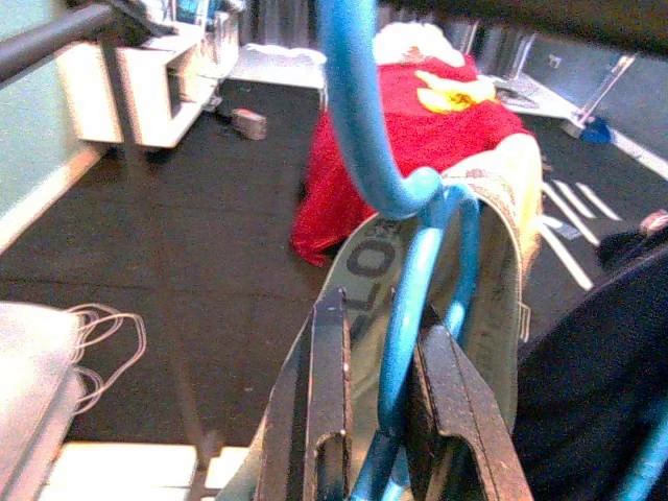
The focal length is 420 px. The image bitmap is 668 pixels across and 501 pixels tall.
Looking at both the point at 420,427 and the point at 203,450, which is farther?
the point at 203,450

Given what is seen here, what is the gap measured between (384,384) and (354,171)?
0.136ft

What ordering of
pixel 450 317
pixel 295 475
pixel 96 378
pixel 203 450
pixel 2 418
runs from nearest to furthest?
pixel 295 475 < pixel 450 317 < pixel 2 418 < pixel 203 450 < pixel 96 378

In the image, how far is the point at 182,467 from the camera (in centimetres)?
85.9

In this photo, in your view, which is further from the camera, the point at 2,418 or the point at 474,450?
the point at 2,418

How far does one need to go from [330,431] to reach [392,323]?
0.99 inches

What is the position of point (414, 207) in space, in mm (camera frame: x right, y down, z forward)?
(15, -6, 77)

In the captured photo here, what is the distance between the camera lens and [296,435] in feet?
0.21

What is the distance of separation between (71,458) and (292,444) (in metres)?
1.03

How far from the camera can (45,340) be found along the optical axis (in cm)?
66.1

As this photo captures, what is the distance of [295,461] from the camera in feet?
0.21

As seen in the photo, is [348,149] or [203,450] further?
[203,450]

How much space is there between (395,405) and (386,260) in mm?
58

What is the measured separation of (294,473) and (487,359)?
0.290 ft

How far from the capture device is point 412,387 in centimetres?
7.7

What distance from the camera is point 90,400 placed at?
36.97 inches

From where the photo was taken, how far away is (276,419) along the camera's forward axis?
70mm

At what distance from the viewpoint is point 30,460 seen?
25.54 inches

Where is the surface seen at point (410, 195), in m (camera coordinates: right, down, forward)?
(0.013, -0.008, 0.075)

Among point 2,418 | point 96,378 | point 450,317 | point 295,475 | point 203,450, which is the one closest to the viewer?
point 295,475

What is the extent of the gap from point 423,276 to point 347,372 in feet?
0.08

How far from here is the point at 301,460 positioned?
2.46 inches

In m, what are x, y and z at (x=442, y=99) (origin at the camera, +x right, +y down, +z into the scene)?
(0.339, -0.449, 1.338)
